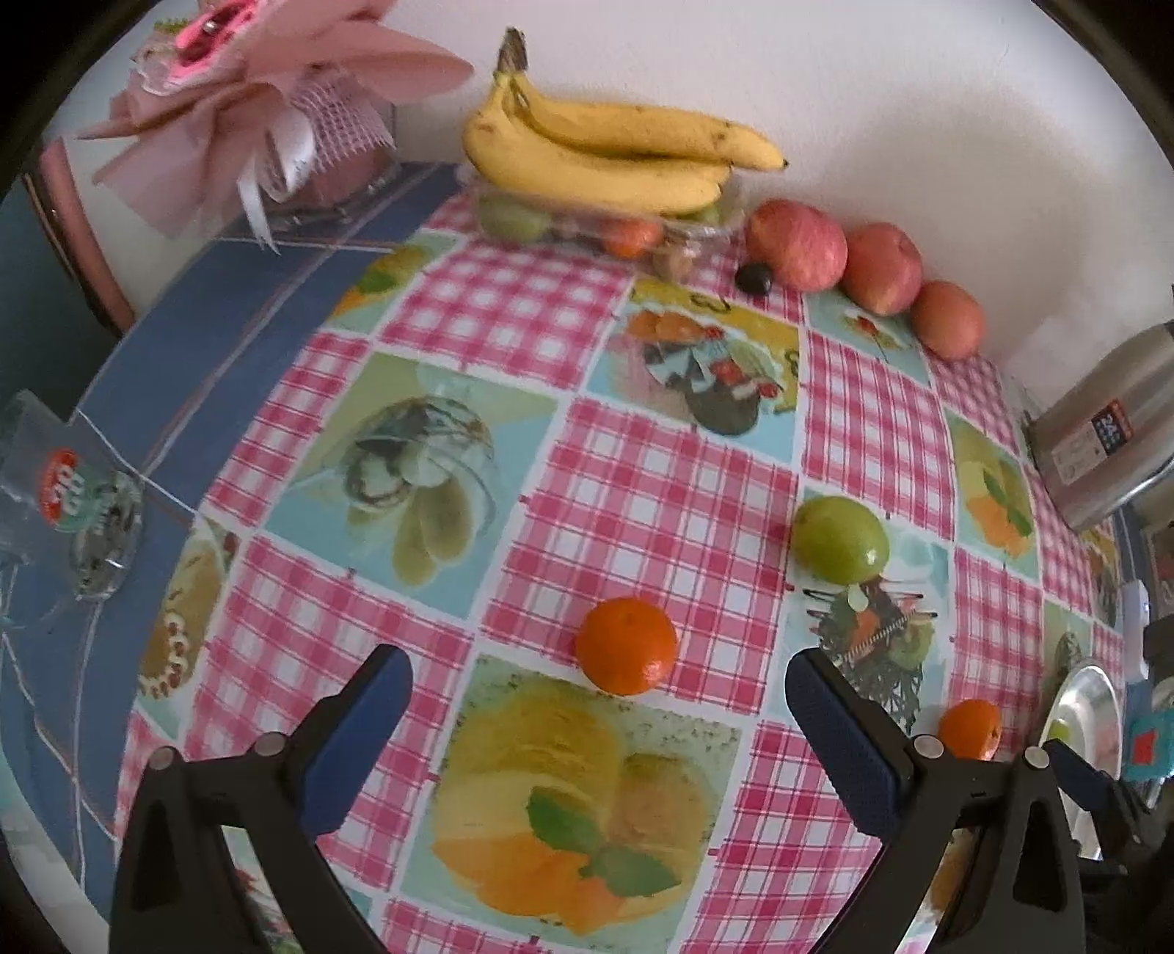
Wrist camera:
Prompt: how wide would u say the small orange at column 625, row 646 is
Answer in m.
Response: 0.036 m

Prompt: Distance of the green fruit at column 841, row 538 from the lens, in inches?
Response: 6.7 in

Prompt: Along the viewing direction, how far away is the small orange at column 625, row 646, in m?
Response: 0.148 m

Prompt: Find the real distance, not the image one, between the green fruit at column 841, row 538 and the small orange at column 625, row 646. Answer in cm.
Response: 10.3 cm

